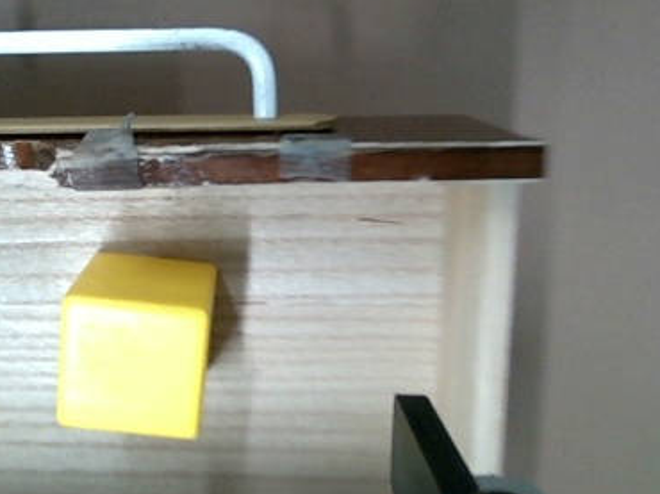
(1) Is the block at (134, 345) small enough across to fit a 7 cm opening?
Solution: yes
(2) please estimate depth for the handle at (33, 43)
Give it in cm.
Solution: Its depth is about 23.0 cm.
(3) If I drew a straight line from the block at (134, 345) to the handle at (33, 43), how long would it be? Give it in cm.
Solution: I'd say 10.7 cm.
